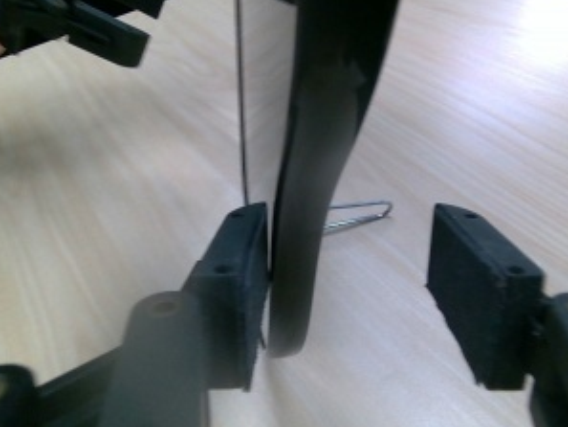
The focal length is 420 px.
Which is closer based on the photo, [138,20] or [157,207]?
[157,207]

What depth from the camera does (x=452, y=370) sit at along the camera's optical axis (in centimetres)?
18.2

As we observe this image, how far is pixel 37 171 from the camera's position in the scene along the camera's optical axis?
318 mm

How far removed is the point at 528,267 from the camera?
0.232 feet

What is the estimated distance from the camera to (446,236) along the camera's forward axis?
0.299 ft

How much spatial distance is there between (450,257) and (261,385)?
132mm

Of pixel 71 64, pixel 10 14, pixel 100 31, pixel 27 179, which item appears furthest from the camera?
pixel 71 64

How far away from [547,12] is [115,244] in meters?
0.436

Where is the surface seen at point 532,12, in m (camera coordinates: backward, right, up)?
(-0.387, 0.244, 0.197)

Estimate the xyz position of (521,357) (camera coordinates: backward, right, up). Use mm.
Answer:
(-72, 43, -26)

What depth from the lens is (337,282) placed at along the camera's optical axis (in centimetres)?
22.1

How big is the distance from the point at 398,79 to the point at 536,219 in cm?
16.6

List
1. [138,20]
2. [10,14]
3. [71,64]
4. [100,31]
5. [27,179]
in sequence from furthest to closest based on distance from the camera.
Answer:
[138,20]
[71,64]
[27,179]
[100,31]
[10,14]

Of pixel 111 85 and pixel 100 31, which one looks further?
pixel 111 85

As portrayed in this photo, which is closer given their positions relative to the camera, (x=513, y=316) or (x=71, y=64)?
(x=513, y=316)

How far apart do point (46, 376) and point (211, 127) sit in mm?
196

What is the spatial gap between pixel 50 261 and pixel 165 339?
0.231 metres

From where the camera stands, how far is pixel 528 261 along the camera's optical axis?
0.237 ft

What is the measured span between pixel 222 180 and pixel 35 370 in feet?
0.483

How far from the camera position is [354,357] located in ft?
0.633

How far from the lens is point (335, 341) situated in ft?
0.654

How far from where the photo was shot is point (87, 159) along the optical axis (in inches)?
12.58

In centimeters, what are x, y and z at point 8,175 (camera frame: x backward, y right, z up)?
(-32.0, -20.3, 2.8)
